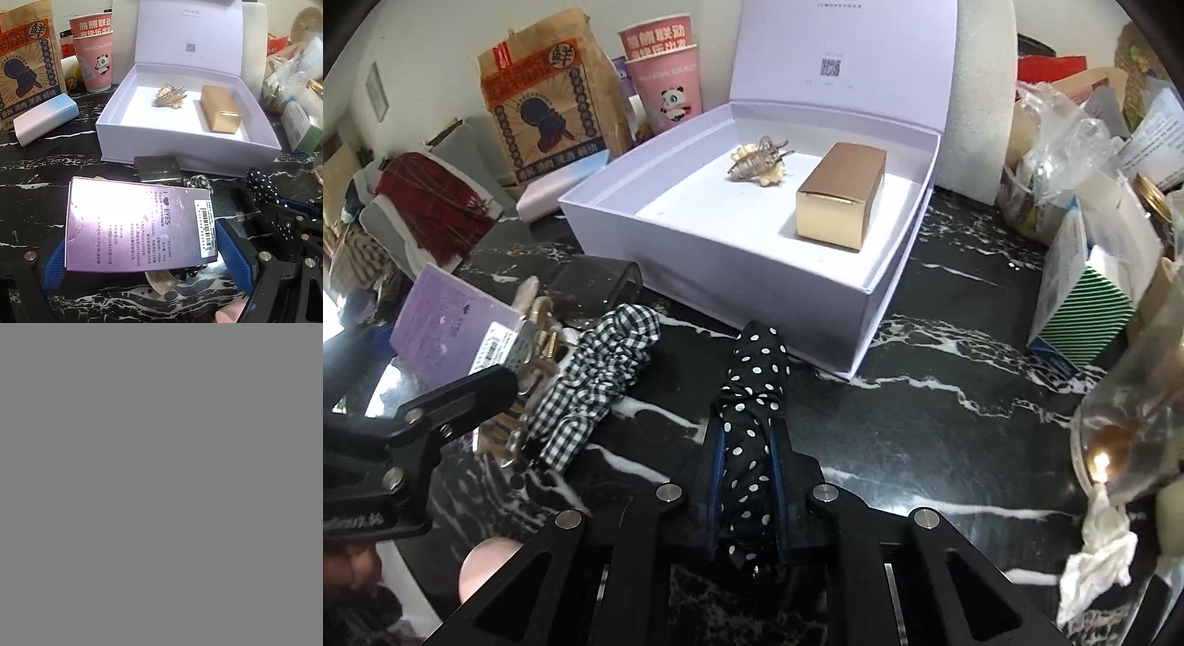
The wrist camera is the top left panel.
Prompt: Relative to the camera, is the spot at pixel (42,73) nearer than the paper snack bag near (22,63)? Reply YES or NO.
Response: NO

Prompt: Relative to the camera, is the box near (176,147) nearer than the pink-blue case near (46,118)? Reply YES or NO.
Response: YES

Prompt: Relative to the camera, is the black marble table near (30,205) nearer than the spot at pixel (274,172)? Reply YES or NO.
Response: YES

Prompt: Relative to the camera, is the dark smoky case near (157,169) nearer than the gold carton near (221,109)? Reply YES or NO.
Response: YES

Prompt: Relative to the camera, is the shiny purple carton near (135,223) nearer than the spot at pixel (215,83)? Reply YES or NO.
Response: YES

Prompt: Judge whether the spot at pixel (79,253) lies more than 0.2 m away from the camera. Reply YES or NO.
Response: NO

